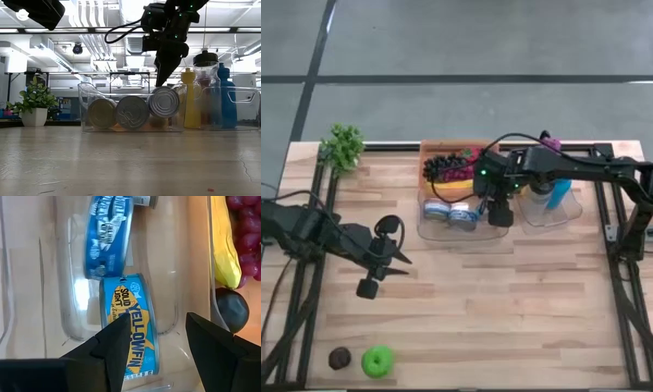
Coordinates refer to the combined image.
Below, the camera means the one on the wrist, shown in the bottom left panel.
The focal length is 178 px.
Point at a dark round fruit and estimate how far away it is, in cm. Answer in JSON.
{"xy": [231, 307], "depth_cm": 18.8}
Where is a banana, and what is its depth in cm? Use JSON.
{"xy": [224, 245], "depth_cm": 19.4}
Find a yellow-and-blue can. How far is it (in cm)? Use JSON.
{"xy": [134, 326], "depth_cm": 10.9}
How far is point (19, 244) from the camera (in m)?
0.208
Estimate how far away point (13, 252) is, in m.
0.207
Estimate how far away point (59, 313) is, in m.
0.215
